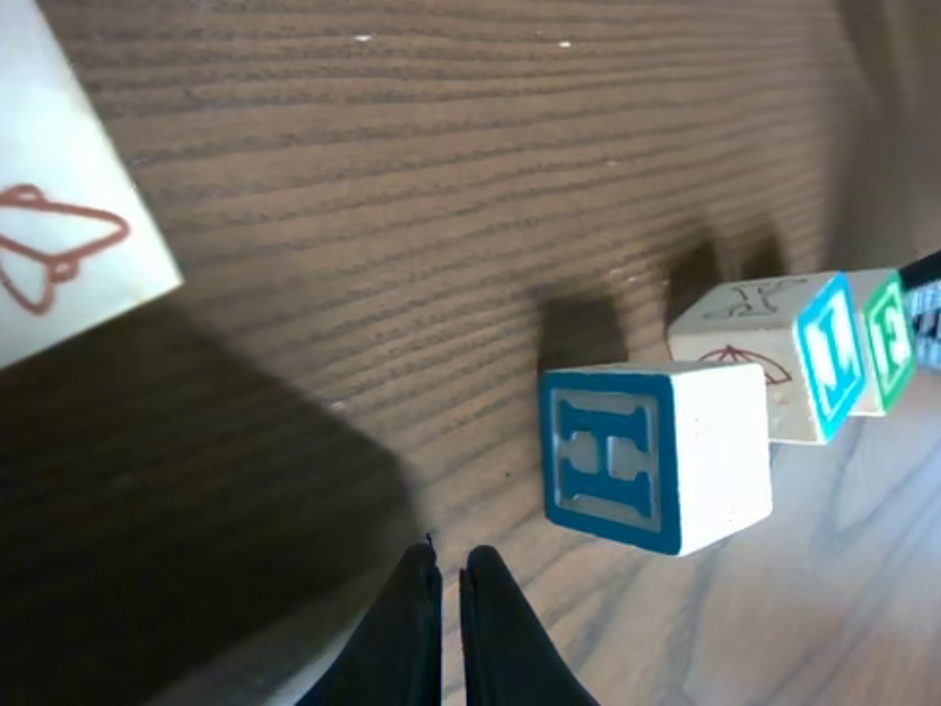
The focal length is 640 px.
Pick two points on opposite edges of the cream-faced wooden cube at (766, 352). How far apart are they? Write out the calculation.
Physical span: about 3.8 cm
Edge pixels: (758, 281), (776, 441)
Span in the image = sqrt((776 - 758)^2 + (441 - 281)^2) = 161 px
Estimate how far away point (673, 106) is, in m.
0.16
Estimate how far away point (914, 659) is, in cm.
25.8
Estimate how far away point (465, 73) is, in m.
0.12
